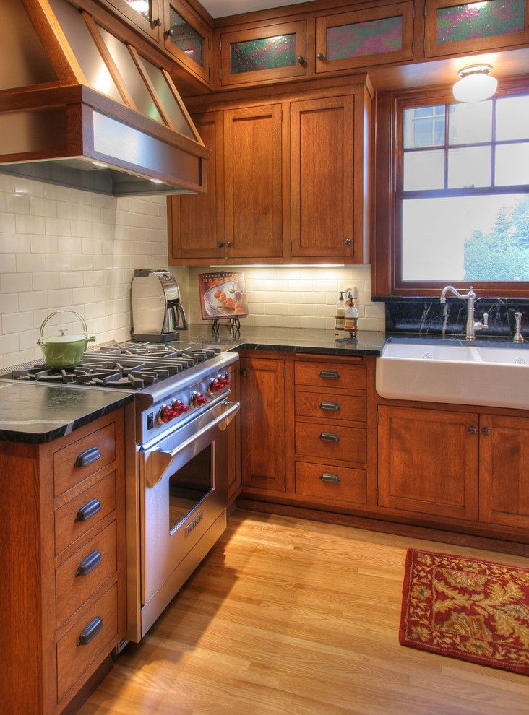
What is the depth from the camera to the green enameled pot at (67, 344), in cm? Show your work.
Opposite edges: (65, 309), (65, 368)
True size parallel to the image plane ≈ 22.4 cm
Size in the image = 368 − 309 = 59 px
Focal length ≈ 560 px
Distance = focal length × true size ÷ size in the image = 560 × 22.4 ÷ 59 = 212.6 cm
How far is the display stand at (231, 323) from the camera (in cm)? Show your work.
Opposite edges: (210, 326), (241, 325)
True size parallel to the image plane ≈ 17.9 cm
Size in the image = √((241 − 210)² + (326 − 325)²) = 31 px
Distance = focal length × true size ÷ size in the image = 560 × 17.9 ÷ 31 = 323.4 cm
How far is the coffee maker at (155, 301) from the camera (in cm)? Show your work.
Opposite edges: (159, 269), (159, 341)
True size parallel to the image plane ≈ 38.3 cm
Size in the image = 341 − 269 = 72 px
Distance = focal length × true size ÷ size in the image = 560 × 38.3 ÷ 72 = 297.9 cm
